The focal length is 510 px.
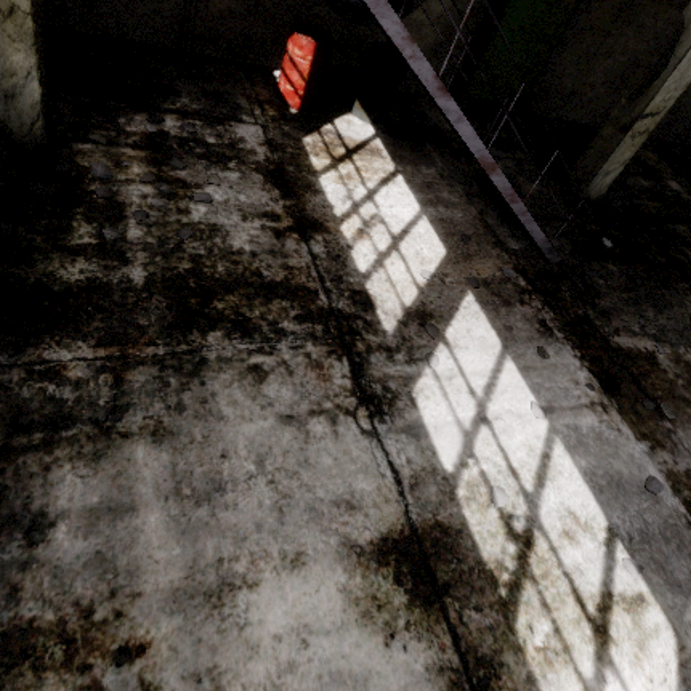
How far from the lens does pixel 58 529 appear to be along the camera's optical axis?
3.17 m

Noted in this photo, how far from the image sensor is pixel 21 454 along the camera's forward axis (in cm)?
335

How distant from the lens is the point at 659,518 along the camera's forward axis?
4.57 m

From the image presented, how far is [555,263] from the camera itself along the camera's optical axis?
673 cm

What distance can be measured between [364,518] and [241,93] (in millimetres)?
6073

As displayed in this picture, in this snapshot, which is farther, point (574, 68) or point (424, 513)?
point (574, 68)

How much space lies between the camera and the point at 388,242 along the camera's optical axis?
589 centimetres

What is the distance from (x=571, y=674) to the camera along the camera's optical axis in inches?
140

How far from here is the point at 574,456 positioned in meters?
4.72

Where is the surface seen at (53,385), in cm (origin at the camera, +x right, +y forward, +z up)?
(-202, 368, -26)

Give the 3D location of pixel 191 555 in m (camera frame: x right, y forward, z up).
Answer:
(-0.93, 3.30, -1.25)

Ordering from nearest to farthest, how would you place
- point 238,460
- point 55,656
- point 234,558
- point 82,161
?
point 55,656
point 234,558
point 238,460
point 82,161

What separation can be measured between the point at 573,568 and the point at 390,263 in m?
3.29

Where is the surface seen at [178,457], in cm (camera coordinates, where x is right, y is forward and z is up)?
(-113, 364, -74)

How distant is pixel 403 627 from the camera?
3.41 metres

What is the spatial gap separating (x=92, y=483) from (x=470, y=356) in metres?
3.41

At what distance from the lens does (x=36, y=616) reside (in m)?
2.91

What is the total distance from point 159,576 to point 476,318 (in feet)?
12.5

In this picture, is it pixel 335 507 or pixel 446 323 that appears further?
pixel 446 323

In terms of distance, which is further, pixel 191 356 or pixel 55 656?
pixel 191 356

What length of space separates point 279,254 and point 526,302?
9.67 ft

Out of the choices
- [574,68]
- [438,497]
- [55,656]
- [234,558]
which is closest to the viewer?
[55,656]

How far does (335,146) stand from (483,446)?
458cm
